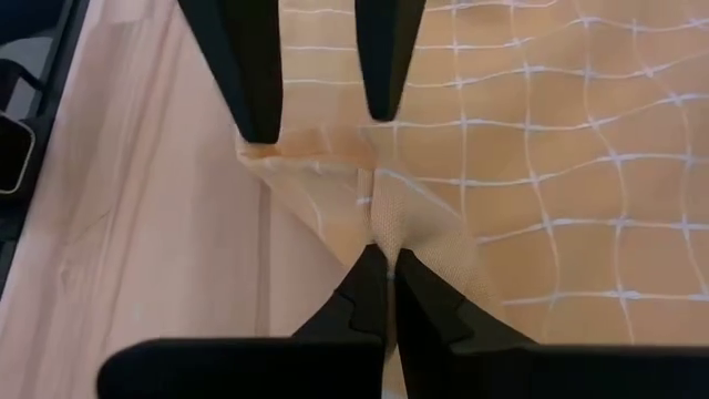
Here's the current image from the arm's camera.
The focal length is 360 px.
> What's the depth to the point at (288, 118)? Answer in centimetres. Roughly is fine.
Approx. 20 cm
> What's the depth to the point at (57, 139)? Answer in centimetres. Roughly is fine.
Approx. 22 cm
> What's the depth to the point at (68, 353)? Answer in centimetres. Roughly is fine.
Approx. 16 cm
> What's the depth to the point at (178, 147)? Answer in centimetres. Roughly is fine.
Approx. 20 cm
